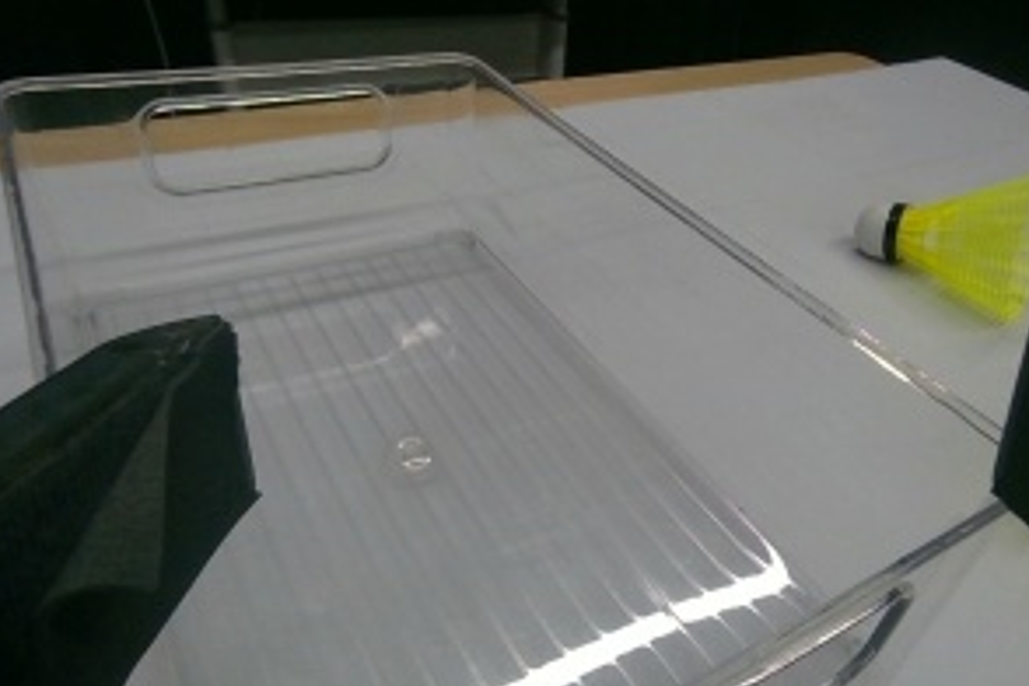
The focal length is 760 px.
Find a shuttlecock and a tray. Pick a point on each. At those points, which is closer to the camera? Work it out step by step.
Shuttlecock: pixel (971, 239), depth ≈ 32.6 cm
Tray: pixel (589, 561), depth ≈ 21.0 cm
Depths: 21.0 < 32.6
Answer: tray
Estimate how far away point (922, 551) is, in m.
0.124
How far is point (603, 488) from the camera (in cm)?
23.2
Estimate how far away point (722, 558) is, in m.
0.216
